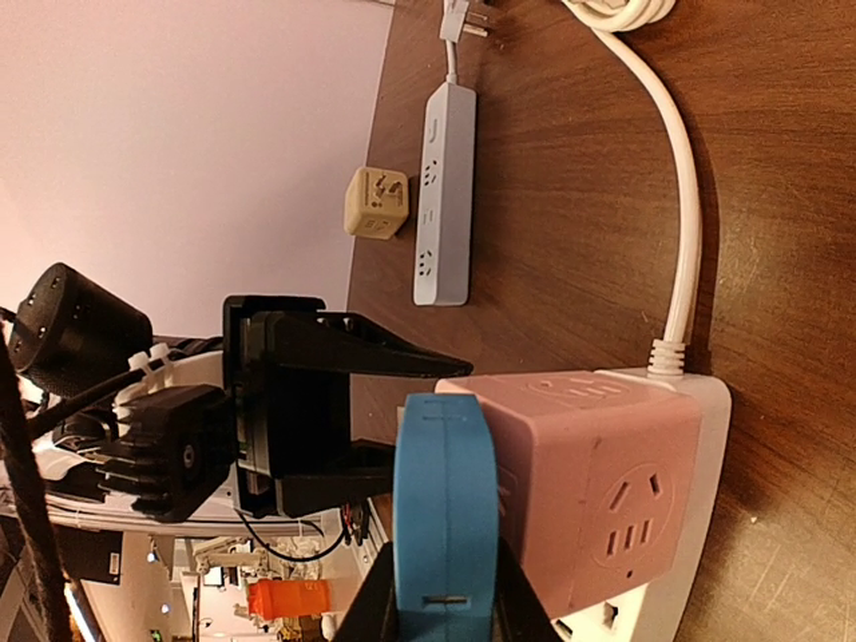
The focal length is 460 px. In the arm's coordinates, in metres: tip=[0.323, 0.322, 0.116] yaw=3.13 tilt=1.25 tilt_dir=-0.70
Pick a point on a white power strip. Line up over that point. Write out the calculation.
White power strip: at (444, 226)
Where the gripper would land: (593, 531)
Offset right in the picture ≈ -0.170 m
Offset up in the picture ≈ 0.167 m
Picture right, in the arm's axes = (cos(yaw), sin(yaw)) = (cos(3.13), sin(3.13)) = (-1.000, 0.012)
Picture up, in the arm's axes = (-sin(yaw), cos(yaw)) = (-0.012, -1.000)
Move = offset right × picture right + offset up × picture up = -0.170 × (-1.000, 0.012) + 0.167 × (-0.012, -1.000) = (0.168, -0.169) m
Target = tip + move = (0.323, 0.322) + (0.168, -0.169) = (0.491, 0.153) m
Distance to move = √(0.168² + (-0.169)²) = 0.238 m
Lined up to begin with (within 0.02 m)? 0.238 ≥ 0.02, so no
